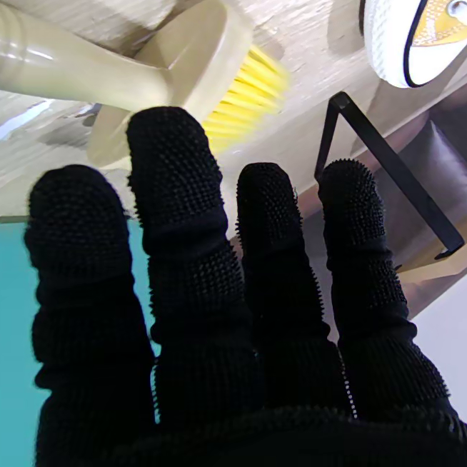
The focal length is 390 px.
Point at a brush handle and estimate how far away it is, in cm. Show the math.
Pixel: (33, 63)
Edge pixels: (33, 95), (60, 28)
Apparent span = √((60 − 33)² + (95 − 28)²) = 72 px
Physical span ≈ 1.9 cm
Distance from the camera = focal length × physical span ÷ apparent span = 390 × 1.9 ÷ 72 = 10.3 cm
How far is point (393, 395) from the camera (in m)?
0.09
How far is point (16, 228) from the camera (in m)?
0.19
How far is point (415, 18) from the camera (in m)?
0.19
